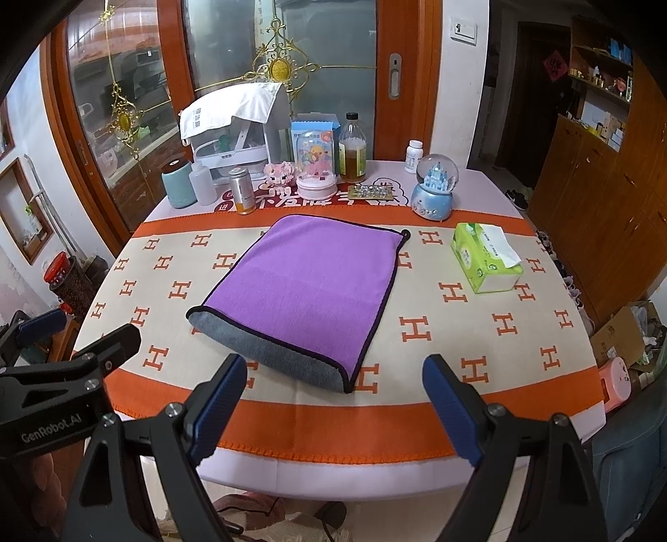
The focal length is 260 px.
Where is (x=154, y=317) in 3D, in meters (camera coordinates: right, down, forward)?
(-0.352, 0.060, 0.409)

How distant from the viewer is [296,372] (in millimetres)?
330

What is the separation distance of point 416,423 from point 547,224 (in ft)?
7.708

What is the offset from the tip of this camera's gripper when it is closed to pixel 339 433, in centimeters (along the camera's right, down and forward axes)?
(0.6, 15.4, 16.2)

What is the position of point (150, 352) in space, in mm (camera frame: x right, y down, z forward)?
(-331, 119, 361)

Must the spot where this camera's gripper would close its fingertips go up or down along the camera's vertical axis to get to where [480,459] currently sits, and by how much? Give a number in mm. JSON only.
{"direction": "down", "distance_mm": 19}

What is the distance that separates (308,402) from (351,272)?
0.772 feet

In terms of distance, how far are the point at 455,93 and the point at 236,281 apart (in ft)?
2.774

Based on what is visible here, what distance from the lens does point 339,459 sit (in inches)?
10.58

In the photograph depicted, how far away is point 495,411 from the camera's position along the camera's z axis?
74 millimetres

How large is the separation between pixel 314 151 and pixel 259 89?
0.249 metres

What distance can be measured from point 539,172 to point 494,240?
9.293ft

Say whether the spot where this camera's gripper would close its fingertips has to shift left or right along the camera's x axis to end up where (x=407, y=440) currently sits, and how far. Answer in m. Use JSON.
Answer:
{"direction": "right", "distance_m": 0.093}

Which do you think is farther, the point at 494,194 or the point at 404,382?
the point at 494,194

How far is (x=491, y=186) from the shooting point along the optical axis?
698 mm

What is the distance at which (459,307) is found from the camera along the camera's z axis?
1.336ft

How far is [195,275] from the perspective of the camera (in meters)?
0.472

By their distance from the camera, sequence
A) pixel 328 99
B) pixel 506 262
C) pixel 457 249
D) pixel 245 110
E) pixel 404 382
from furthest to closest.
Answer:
pixel 328 99, pixel 245 110, pixel 457 249, pixel 506 262, pixel 404 382

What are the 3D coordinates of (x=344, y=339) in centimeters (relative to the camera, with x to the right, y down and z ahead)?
(1.5, 8.0, 37.6)

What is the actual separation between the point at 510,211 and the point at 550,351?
1.502 ft

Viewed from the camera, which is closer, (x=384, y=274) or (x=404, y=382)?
(x=404, y=382)

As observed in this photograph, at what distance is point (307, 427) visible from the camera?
0.297 metres

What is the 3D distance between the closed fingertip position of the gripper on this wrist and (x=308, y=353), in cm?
22.3

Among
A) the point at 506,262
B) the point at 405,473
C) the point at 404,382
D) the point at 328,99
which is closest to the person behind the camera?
the point at 405,473

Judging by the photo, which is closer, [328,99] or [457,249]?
[457,249]

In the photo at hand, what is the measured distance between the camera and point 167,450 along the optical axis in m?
0.056

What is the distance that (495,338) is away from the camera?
364mm
